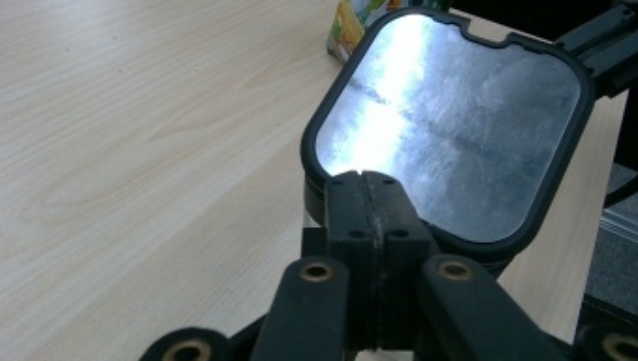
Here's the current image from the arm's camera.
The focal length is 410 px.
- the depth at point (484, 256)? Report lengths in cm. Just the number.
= 9.7
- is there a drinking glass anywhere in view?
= No, none in view
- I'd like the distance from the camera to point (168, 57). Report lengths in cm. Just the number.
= 33.4
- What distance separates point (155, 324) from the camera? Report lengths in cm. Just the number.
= 18.1
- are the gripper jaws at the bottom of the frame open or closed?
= The jaws are closed together.
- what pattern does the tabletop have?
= Light wood grain
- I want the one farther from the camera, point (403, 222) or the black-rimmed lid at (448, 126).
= black-rimmed lid at (448, 126)
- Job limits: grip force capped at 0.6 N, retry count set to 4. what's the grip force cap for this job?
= 0.6 N
